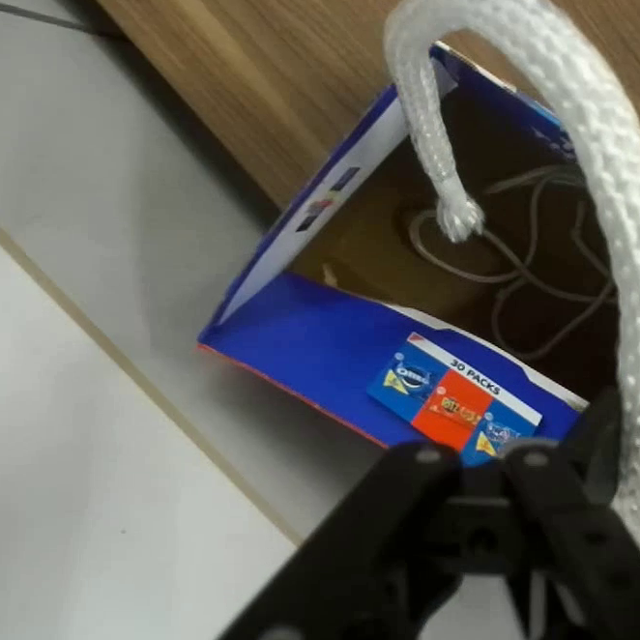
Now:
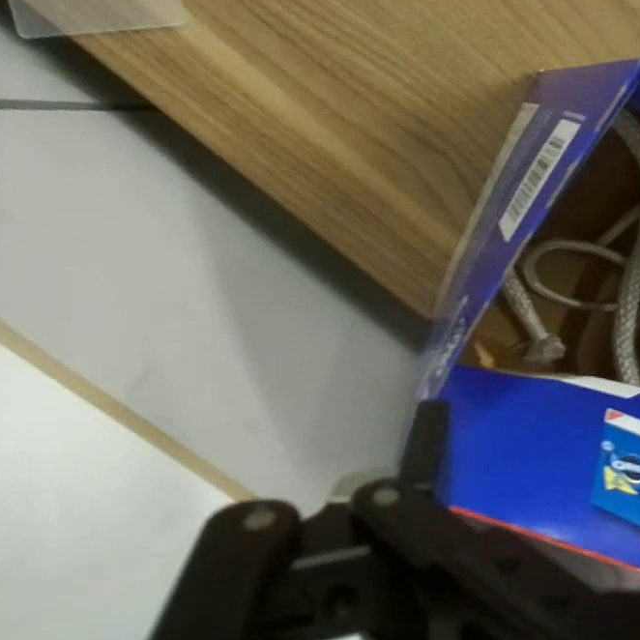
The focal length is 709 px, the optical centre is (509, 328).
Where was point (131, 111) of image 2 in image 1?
[111, 38]
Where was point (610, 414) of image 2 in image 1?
[413, 336]
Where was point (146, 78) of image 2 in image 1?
[122, 10]
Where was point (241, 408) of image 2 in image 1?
[110, 268]
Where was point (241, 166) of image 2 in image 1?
[189, 99]
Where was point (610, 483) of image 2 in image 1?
[388, 382]
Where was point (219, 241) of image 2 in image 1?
[154, 154]
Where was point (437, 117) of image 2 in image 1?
[362, 88]
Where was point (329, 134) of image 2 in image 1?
[268, 86]
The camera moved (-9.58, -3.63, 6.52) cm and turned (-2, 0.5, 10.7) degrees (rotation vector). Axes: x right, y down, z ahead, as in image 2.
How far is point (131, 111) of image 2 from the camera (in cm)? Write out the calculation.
In image 1: (111, 38)
Lens distortion: small
With the camera's turn undone = (111, 38) rotated by (2, -0.5, -10.7) degrees = (47, 89)
Disparity in x = 47 - 131 = -84 px
Pixels from centre = 47 - 509 = -462 px
Depth = (focal length * move right - pixels from centre * move ahead) / disparity = (709 * (-9.58) - (-462) * 6.52) / (-84) = (-6792.22 - (-3012.24)) / (-84) = -3779.98 / (-84) = 45.0 cm
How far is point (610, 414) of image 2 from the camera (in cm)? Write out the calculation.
In image 1: (413, 336)
Lens distortion: small
With the camera's turn undone = (413, 336) rotated by (2, -0.5, -10.7) degrees = (408, 330)
Disparity in x = 408 - 610 = -202 px
Pixels from centre = 408 - 509 = -101 px
Depth = (focal length * move right - pixels from centre * move ahead) / disparity = (709 * (-9.58) - (-101) * 6.52) / (-202) = (-6792.22 - (-658.52)) / (-202) = -6133.7 / (-202) = 30.4 cm
